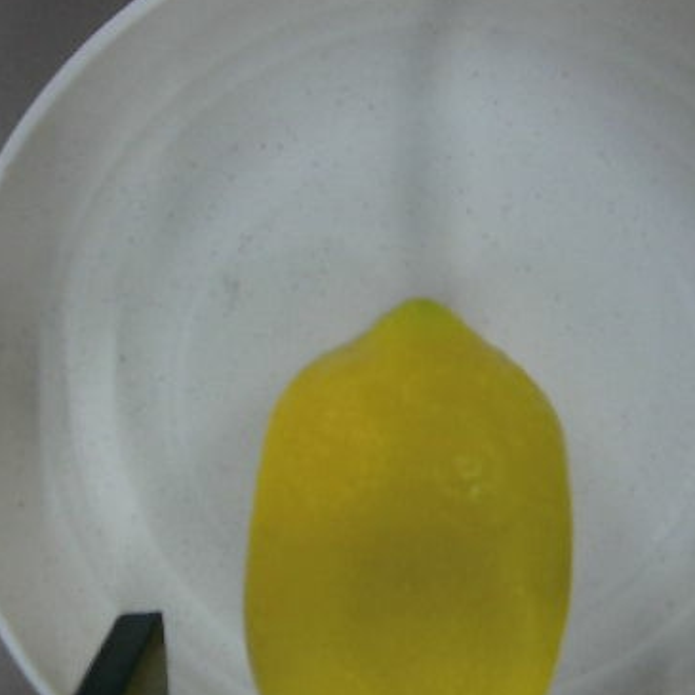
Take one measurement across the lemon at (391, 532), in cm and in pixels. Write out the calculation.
Real size ≈ 5.3 cm
Edges: (250, 532), (570, 532)
Apparent size = 570 - 250 = 320 px
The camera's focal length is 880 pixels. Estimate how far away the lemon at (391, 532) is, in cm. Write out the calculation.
Depth = focal length * real size / apparent size = 880 * 5.3 / 320 = 14.6 cm
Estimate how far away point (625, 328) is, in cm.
18.5
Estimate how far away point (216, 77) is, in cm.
17.1
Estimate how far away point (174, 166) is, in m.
0.18
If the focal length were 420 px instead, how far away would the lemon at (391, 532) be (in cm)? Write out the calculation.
Depth = focal length * real size / apparent size = 420 * 5.3 / 320 = 7.0 cm
